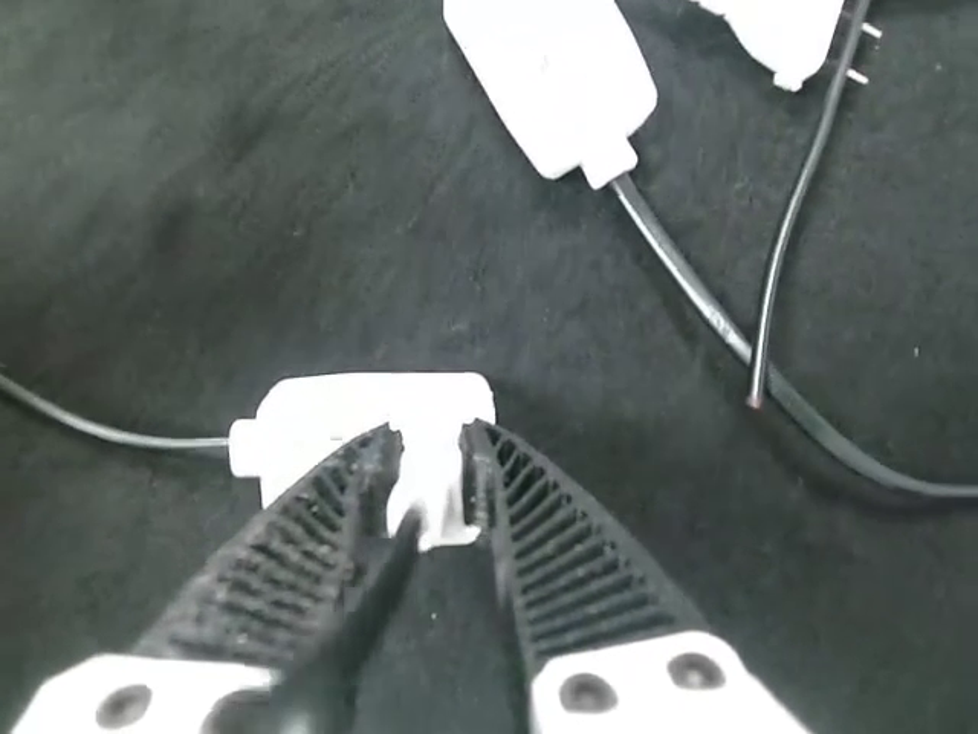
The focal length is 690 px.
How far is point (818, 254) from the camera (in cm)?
16.6
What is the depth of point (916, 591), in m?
0.164
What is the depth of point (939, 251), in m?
0.166
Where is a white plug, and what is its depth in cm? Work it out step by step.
Location: (558, 64)
Endpoints: (497, 109), (630, 30)
Size in pixels = sqrt((630 - 497)^2 + (109 - 30)^2) = 155 px
Actual size ≈ 3.3 cm
Depth = focal length * actual size / size in pixels = 690 * 3.3 / 155 = 14.7 cm
